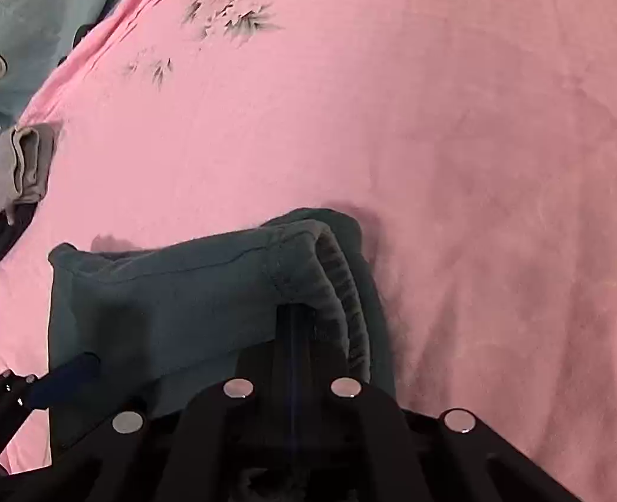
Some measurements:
Depth to pixel (221, 91), please. No need to be exact. -> 23 centimetres.
Camera-to-pixel (219, 201) range? No need to be exact. -> 20 centimetres.
What's the z-distance of pixel (109, 94) from the camera? No need to be exact. -> 35 centimetres.
Find out if pixel (442, 163) is farther than 33 centimetres from the camera -> No.
Depth to pixel (114, 46), please. No need to be exact. -> 39 centimetres.
Is pixel (343, 120) further away from the camera than pixel (276, 323)? -> Yes.
